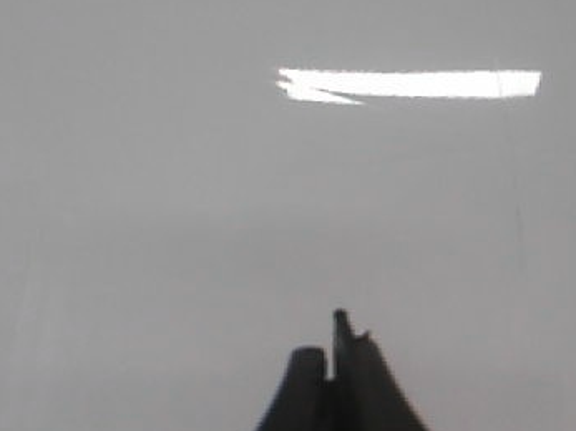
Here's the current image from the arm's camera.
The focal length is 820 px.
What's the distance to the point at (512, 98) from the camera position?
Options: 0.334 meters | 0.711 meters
0.334 meters
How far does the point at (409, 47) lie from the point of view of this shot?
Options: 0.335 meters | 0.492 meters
0.335 meters
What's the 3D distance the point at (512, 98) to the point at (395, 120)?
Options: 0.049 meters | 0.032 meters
0.049 meters
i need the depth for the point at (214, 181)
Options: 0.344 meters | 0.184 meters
0.344 meters
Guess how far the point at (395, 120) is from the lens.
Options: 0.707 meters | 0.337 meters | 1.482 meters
0.337 meters
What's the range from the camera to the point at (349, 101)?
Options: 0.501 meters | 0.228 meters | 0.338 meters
0.338 meters
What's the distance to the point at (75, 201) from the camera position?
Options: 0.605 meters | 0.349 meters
0.349 meters
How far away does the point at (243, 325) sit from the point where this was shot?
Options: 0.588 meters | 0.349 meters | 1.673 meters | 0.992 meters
0.349 meters
